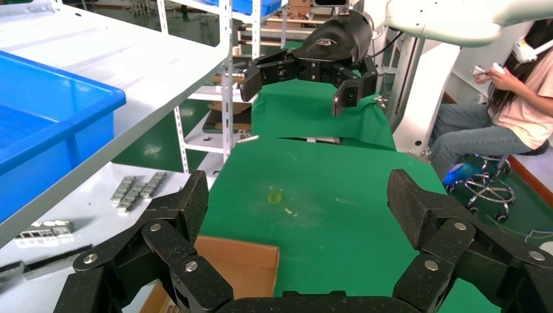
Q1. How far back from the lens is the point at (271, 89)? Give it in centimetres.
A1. 134.9 centimetres

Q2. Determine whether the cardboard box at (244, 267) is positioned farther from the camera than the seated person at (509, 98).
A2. no

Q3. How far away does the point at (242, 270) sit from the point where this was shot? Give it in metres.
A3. 0.520 metres

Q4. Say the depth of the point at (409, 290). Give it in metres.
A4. 0.076 metres

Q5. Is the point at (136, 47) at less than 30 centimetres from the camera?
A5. no

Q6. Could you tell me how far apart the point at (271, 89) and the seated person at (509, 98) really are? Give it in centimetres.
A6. 129.3 centimetres

